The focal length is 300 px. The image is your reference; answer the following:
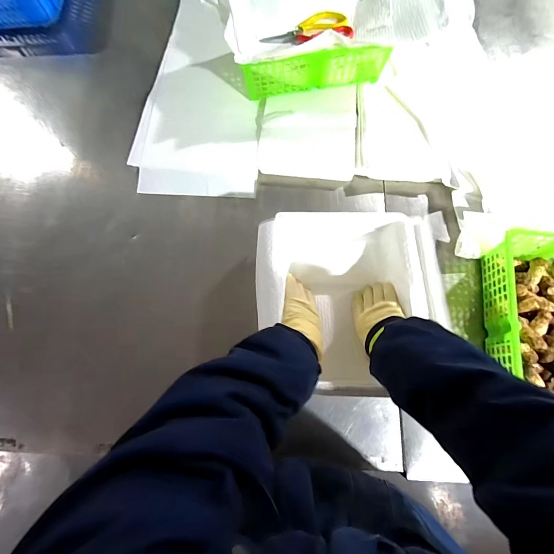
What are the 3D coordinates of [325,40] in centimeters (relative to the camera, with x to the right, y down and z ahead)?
(9.3, -45.3, 58.3)

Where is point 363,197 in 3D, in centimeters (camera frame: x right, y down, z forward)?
(18.8, -17.5, 66.6)

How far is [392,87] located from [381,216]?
385 mm

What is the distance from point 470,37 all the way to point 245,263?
792mm

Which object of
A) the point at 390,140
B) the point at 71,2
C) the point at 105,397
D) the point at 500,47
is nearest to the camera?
the point at 105,397

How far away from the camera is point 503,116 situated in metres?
0.708

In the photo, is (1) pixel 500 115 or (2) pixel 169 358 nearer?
(2) pixel 169 358

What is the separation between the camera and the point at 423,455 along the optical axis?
52.4cm

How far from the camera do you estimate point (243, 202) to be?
669mm

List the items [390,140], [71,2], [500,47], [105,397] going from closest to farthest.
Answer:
1. [105,397]
2. [390,140]
3. [500,47]
4. [71,2]

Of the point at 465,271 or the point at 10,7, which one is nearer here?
the point at 465,271

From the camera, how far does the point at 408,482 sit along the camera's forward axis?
51.0cm

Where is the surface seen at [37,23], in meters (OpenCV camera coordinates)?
(-0.641, -0.678, 0.814)

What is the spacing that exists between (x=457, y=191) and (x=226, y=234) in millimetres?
501

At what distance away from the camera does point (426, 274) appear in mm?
484

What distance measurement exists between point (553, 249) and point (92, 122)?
1025 millimetres

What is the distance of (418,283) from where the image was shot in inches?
18.85

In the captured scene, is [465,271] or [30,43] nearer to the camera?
[465,271]

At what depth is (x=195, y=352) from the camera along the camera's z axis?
61.9 cm

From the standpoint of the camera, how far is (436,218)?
25.53 inches

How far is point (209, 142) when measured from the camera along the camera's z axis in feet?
2.288

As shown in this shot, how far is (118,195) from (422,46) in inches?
31.16

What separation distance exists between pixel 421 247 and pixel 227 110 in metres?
0.553
